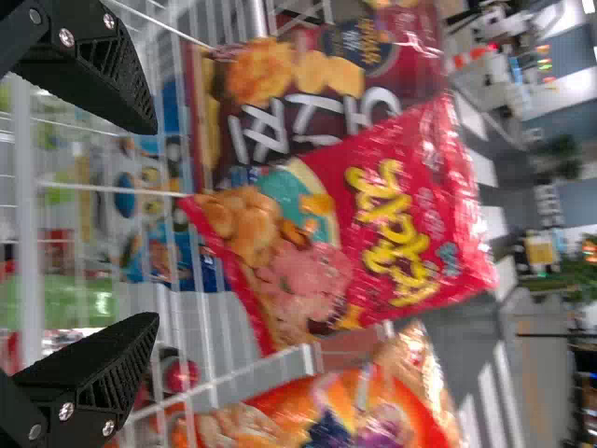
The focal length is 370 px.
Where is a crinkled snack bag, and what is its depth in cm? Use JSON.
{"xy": [357, 235], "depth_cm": 30.2}
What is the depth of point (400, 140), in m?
0.292
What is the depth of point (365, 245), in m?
0.304
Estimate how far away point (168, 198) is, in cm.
42.8
